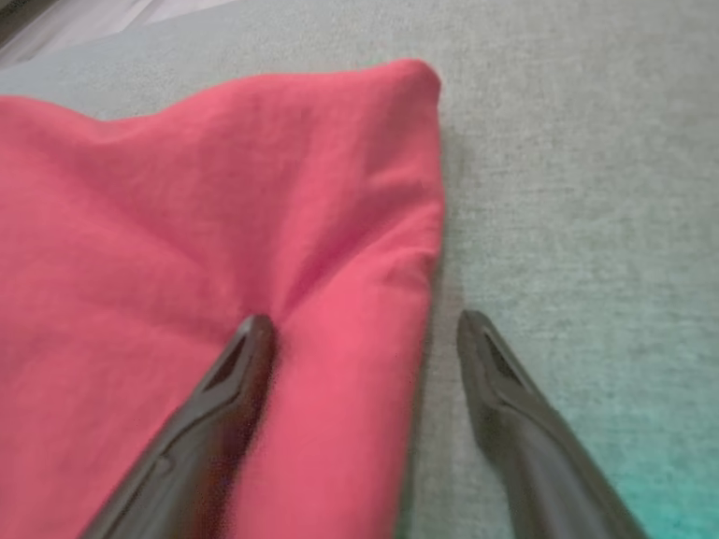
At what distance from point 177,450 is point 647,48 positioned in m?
0.159

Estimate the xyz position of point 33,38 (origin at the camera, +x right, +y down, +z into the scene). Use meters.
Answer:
(-1.299, -0.920, 1.821)

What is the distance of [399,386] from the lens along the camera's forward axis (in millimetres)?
84

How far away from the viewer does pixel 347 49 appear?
18.1 centimetres

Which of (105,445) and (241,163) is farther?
(241,163)

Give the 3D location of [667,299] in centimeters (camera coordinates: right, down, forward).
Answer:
(5.9, 0.6, 8.8)

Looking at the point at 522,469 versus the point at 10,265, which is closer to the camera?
the point at 522,469

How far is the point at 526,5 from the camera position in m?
0.168

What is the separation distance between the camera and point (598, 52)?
0.454 ft

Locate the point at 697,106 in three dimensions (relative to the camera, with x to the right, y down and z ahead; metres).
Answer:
(0.085, -0.041, 0.115)

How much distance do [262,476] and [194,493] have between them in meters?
0.016

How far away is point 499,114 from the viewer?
0.432ft

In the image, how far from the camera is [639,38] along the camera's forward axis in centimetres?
13.8

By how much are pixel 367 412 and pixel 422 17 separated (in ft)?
0.530

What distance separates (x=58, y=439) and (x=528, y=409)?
9.3 cm

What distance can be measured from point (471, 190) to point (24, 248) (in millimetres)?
110

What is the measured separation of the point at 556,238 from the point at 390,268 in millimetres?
38

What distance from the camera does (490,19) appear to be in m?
0.167

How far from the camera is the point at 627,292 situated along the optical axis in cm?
9.1

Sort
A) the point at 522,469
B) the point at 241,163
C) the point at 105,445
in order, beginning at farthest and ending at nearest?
the point at 241,163 → the point at 105,445 → the point at 522,469

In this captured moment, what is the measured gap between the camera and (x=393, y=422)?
8.0cm

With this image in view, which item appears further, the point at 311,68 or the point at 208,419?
the point at 311,68

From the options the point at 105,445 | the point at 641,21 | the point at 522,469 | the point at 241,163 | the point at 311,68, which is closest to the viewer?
the point at 522,469
